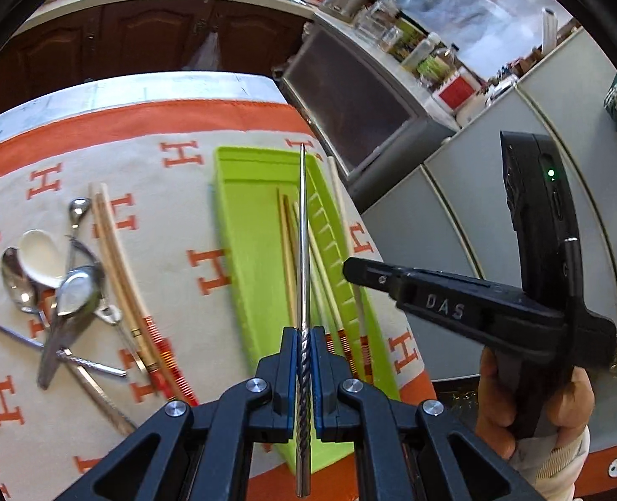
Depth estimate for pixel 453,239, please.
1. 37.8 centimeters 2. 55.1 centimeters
2
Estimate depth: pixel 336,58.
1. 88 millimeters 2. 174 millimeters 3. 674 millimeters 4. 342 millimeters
3
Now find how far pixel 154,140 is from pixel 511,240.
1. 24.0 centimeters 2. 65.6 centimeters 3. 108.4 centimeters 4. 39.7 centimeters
2
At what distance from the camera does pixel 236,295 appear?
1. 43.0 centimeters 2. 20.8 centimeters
2
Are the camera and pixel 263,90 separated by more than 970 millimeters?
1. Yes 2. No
2
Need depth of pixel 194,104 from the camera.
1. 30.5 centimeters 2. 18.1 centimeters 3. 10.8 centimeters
1
